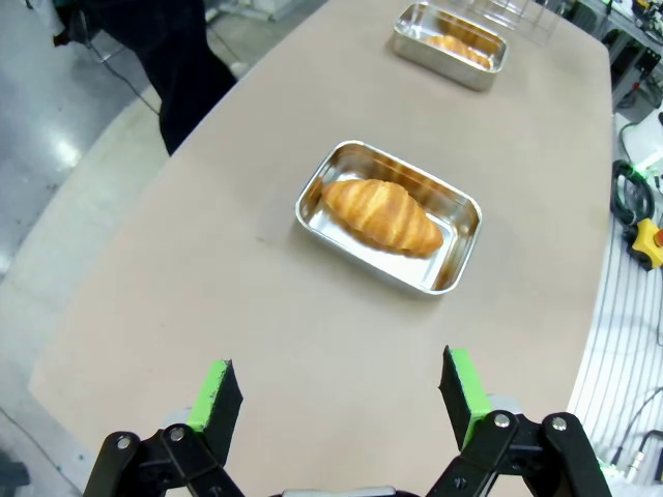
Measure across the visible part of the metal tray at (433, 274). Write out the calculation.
True span ≈ 19.3 cm
Edges: (312, 177), (469, 255)
Span in the image = √((469 − 312)² + (255 − 177)²) = 175 px
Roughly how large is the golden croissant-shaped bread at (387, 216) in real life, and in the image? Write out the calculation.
True span ≈ 12.8 cm
Edges: (343, 181), (432, 251)
Span in the image = √((432 − 343)² + (251 − 181)²) = 113 px
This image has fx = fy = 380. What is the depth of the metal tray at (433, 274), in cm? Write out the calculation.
Distance from the camera = focal length × true span ÷ span in the image = 380 × 19.3 ÷ 175 = 41.9 cm
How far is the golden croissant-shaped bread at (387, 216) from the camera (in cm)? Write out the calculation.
Distance from the camera = focal length × true span ÷ span in the image = 380 × 12.8 ÷ 113 = 43.0 cm
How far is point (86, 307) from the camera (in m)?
0.380
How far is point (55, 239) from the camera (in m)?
1.355
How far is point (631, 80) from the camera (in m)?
1.224
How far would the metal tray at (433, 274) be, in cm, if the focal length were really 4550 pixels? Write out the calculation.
Distance from the camera = focal length × true span ÷ span in the image = 4550 × 19.3 ÷ 175 = 501.8 cm
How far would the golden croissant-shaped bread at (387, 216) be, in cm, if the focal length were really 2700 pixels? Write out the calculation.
Distance from the camera = focal length × true span ÷ span in the image = 2700 × 12.8 ÷ 113 = 305.8 cm
